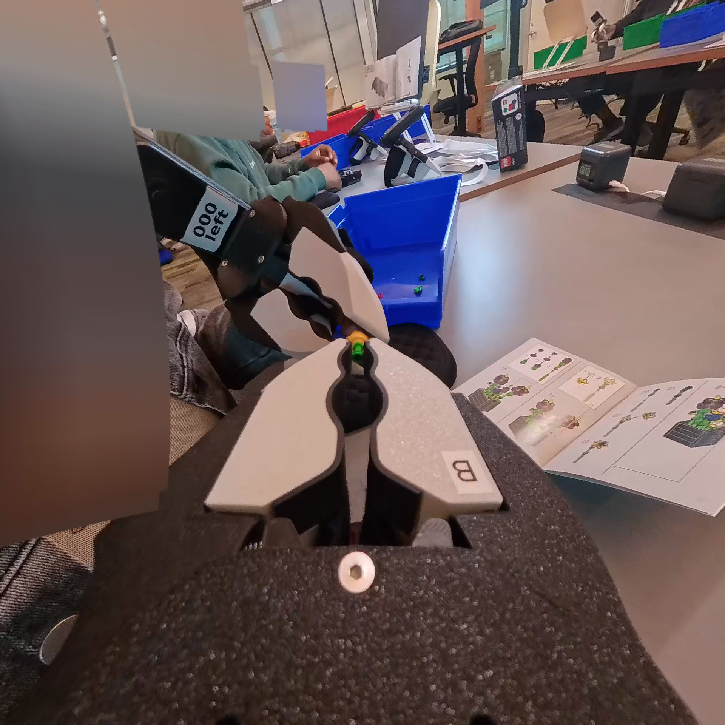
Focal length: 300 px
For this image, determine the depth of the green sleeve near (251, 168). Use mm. 937
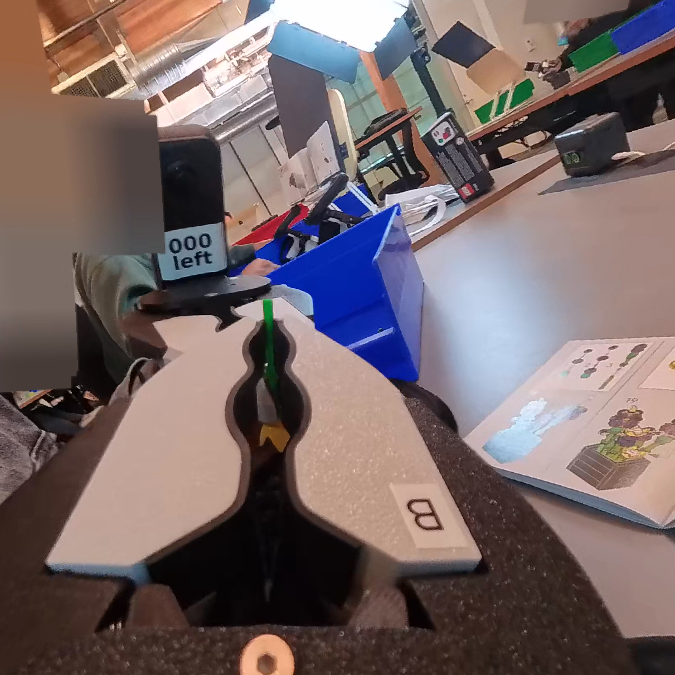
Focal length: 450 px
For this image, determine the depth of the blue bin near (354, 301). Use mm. 625
